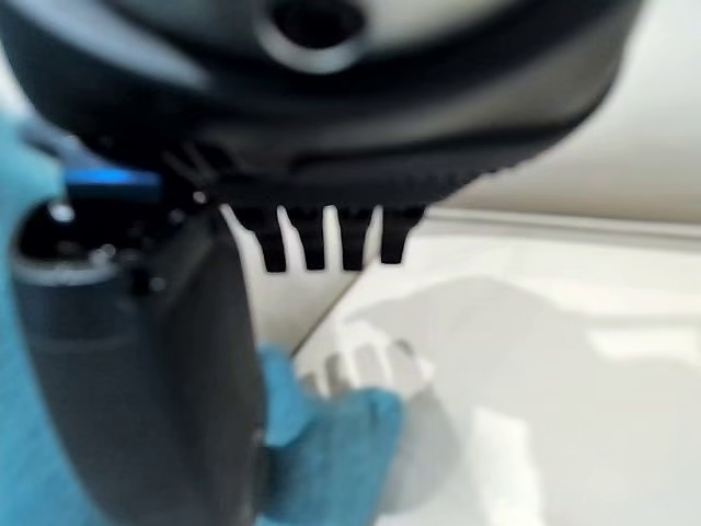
Prompt: What is the distance between the surface at [210, 406] and the surface at [73, 439], measured point to point?
(a) 5.0 centimetres
(b) 10.4 centimetres
(c) 2.4 centimetres
Response: c

Prompt: What is the distance between the surface at [496, 78] and the surface at [101, 442], measured point to point?
(a) 33.7 centimetres
(b) 18.2 centimetres
(c) 5.3 centimetres
(d) 9.8 centimetres
Response: d

Prompt: What is the distance between the surface at [240, 349] and the surface at [22, 403], measured point to point?
(a) 1.2 centimetres
(b) 4.6 centimetres
(c) 8.9 centimetres
(d) 2.4 centimetres
Response: b

Prompt: What distance is the surface at [101, 442] from the camera at?
(a) 3.4 centimetres
(b) 19.4 centimetres
(c) 6.1 centimetres
(d) 10.9 centimetres
Response: c

Prompt: what depth is the surface at [22, 403] at
(a) 2.2 centimetres
(b) 3.9 centimetres
(c) 1.2 centimetres
(d) 7.1 centimetres
Response: d

Prompt: Is the surface at [496, 78] less than 8 centimetres out from the lens?
(a) Yes
(b) No
Response: a

Prompt: What distance separates the surface at [83, 413] from the camera?
(a) 2.8 centimetres
(b) 5.8 centimetres
(c) 1.4 centimetres
Response: b

Prompt: Identify whichever of the surface at [73, 439] and the surface at [240, 349] lies farther from the camera.
(a) the surface at [240, 349]
(b) the surface at [73, 439]
Response: a

